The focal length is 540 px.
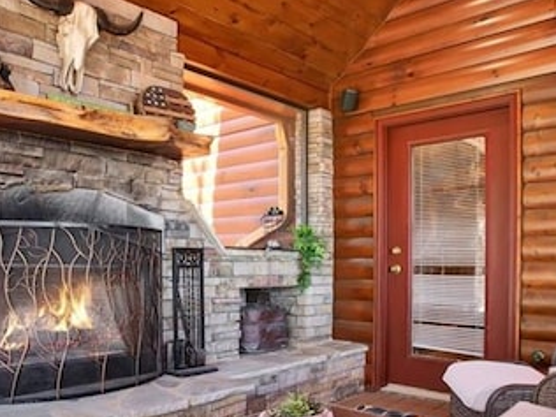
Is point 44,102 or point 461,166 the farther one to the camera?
point 461,166

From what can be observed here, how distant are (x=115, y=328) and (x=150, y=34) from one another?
1777mm

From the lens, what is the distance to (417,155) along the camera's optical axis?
177 inches

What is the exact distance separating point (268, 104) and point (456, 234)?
5.80 feet

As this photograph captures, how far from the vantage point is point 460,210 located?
13.9ft

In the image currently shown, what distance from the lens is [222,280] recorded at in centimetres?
366

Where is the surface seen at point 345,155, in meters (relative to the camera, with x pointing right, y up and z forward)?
(0.55, 0.43, 4.73)

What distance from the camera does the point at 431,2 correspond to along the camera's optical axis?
4.36 meters

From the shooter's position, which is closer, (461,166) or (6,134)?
(6,134)

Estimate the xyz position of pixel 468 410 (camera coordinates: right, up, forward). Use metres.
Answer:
(0.98, -1.05, 2.82)

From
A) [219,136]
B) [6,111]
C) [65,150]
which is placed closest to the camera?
[6,111]

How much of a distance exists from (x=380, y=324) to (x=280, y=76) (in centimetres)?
212

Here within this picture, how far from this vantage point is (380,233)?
4493 millimetres

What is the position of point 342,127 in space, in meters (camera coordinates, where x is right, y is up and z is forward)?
(0.52, 0.66, 4.78)

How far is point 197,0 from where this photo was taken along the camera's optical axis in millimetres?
3501

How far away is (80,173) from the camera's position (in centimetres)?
285

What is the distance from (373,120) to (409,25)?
73cm

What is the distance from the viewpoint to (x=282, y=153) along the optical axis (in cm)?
473

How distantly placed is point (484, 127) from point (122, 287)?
112 inches

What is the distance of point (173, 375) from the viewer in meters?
3.01

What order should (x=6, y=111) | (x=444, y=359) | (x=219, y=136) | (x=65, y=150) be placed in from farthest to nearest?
(x=219, y=136)
(x=444, y=359)
(x=65, y=150)
(x=6, y=111)

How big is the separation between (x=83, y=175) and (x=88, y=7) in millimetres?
868

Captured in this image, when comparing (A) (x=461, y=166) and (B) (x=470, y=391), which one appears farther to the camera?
(A) (x=461, y=166)
